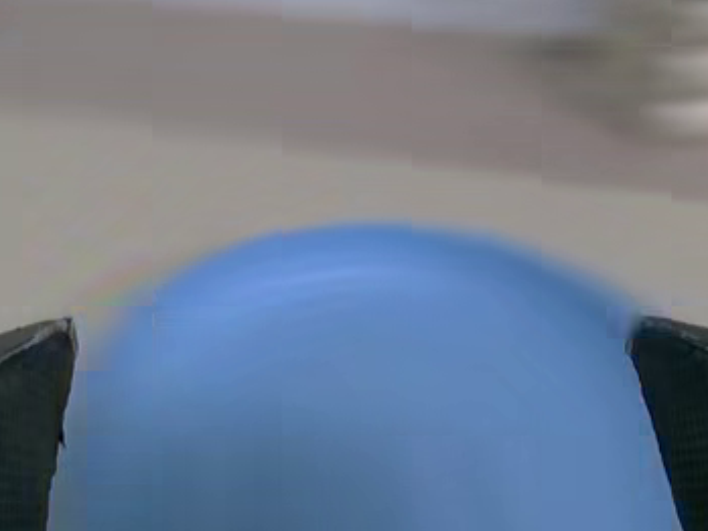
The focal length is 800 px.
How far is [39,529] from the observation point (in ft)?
0.277

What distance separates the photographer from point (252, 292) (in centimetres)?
27.6

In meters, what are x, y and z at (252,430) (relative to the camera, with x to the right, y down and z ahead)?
(-0.030, 0.049, 0.234)

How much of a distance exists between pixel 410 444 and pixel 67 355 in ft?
0.508

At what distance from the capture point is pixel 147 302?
0.288 m

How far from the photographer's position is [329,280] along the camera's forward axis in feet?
0.938

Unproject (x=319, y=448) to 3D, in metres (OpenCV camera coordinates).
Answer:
(-0.010, 0.053, 0.233)

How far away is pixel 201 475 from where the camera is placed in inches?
8.61

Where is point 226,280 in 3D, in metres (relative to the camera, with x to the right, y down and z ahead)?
(-0.045, 0.005, 0.280)

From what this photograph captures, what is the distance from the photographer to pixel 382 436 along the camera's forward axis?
239mm

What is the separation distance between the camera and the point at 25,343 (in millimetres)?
86

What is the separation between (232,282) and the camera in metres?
0.279

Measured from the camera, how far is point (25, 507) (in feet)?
0.264
